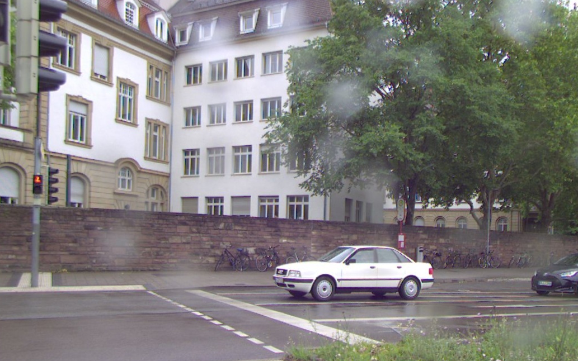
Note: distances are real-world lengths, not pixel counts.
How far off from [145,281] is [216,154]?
2920cm

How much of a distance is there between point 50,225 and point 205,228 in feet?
19.4

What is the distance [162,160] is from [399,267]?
31135 mm

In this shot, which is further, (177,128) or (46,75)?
(177,128)

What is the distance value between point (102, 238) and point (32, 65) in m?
17.4

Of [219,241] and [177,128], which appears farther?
[177,128]

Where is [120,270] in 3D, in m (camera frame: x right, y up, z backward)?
(-6.04, -3.09, -19.61)

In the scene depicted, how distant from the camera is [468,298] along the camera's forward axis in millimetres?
13530

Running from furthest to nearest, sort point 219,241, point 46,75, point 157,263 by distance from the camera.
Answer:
1. point 219,241
2. point 157,263
3. point 46,75

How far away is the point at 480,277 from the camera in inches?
941

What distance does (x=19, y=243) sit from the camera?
19.1 meters

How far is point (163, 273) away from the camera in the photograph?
18692 millimetres

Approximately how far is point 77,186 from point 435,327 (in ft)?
110

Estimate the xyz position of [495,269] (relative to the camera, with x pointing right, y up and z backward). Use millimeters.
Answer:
(10250, -4254, -26935)

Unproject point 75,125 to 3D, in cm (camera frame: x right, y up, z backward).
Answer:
(-1373, 336, -3608)

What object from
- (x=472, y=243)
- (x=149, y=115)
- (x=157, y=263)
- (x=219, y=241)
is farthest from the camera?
(x=149, y=115)

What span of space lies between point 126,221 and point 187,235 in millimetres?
2534

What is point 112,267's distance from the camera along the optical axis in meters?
20.2

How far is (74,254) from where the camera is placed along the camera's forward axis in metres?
19.9

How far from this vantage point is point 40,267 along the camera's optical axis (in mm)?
19282

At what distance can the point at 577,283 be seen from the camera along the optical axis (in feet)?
56.7

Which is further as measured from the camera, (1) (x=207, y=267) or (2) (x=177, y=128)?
(2) (x=177, y=128)

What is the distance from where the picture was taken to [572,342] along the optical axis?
6.21 metres
